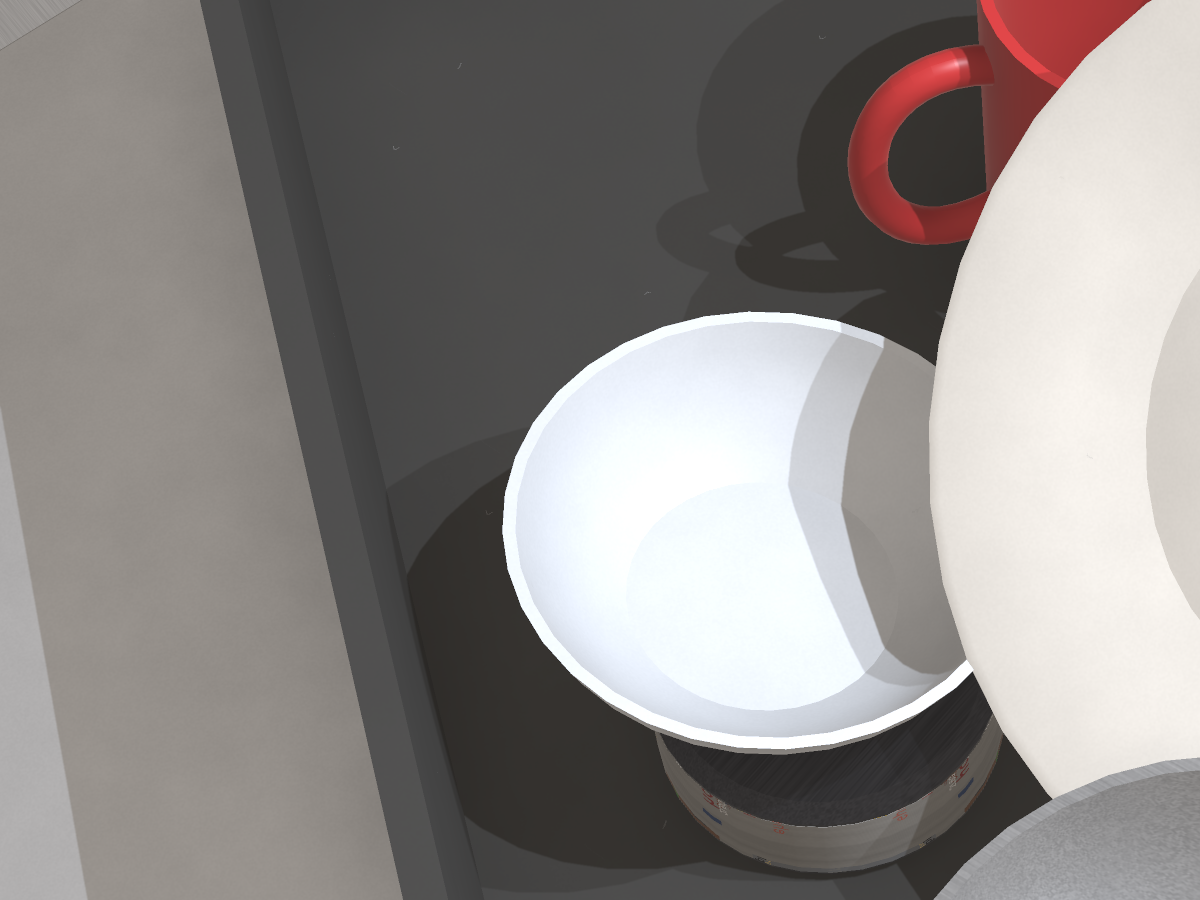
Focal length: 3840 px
(1) How far away from the viewer does the spot at pixel (804, 779) sit? [cm] Answer in JSON.
Solution: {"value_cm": 89.6}
(2) Please tell me the depth of the bowl at (740, 533) as seen from the camera. [cm] Answer in JSON.
Solution: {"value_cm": 92.4}
(3) What's the range from the camera to the spot at pixel (721, 396)? [cm] Answer in JSON.
Solution: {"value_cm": 93.0}
(4) For this image, determine the depth of the spot at pixel (1146, 890). [cm] Answer in JSON.
Solution: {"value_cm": 81.2}
